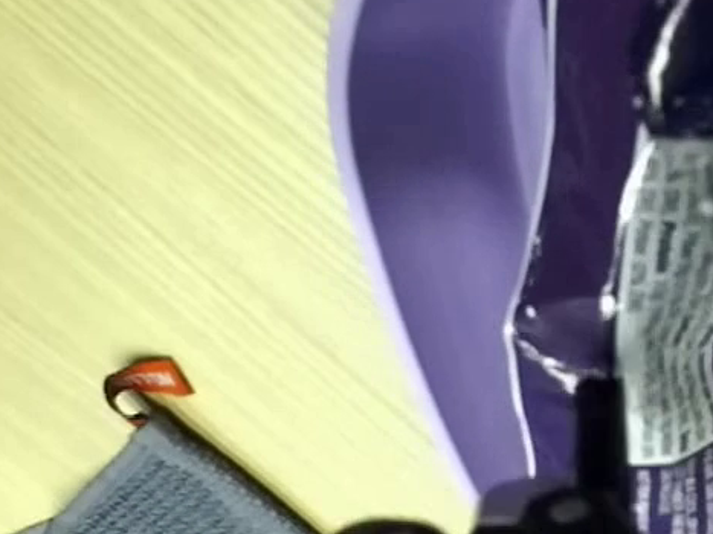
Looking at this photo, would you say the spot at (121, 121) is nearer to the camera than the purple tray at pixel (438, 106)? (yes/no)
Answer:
No
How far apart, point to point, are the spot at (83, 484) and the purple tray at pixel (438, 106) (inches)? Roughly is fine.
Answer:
10
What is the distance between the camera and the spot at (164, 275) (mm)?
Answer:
288
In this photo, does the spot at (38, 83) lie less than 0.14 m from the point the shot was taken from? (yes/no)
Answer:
No
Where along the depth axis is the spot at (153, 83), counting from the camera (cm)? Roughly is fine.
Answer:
24
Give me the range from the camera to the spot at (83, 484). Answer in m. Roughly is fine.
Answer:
0.40
